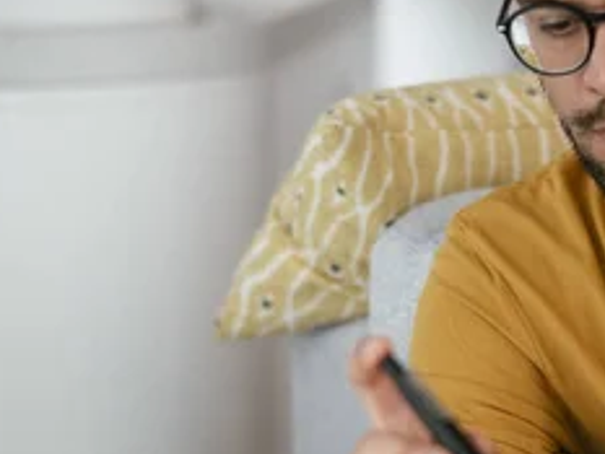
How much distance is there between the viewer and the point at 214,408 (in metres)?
2.76

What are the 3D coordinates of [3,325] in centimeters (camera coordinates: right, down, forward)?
(-32, 11, 264)

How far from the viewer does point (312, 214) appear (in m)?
2.16

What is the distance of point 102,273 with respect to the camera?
8.79 ft

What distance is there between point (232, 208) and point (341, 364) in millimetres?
606

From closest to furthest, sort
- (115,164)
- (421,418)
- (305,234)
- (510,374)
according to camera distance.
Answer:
(421,418) < (510,374) < (305,234) < (115,164)

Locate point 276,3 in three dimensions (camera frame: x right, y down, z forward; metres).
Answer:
(-0.03, -0.29, 3.21)

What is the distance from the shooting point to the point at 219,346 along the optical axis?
2.75 meters

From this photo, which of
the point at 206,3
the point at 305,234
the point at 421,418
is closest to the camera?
the point at 421,418

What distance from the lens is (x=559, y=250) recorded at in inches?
71.8

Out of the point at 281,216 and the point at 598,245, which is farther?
the point at 281,216

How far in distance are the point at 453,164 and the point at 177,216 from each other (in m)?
0.62

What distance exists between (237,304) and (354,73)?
1507 mm

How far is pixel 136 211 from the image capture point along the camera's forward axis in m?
2.70

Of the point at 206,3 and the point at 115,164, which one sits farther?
the point at 206,3

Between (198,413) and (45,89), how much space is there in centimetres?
40

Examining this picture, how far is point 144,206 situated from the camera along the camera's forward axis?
2705mm

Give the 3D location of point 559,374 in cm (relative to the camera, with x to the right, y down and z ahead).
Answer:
(19, 11, 181)

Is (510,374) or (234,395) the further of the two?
(234,395)

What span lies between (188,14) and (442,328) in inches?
45.4

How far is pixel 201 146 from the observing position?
2.75m

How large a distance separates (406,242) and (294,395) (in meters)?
0.34

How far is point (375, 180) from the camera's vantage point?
2.14 meters
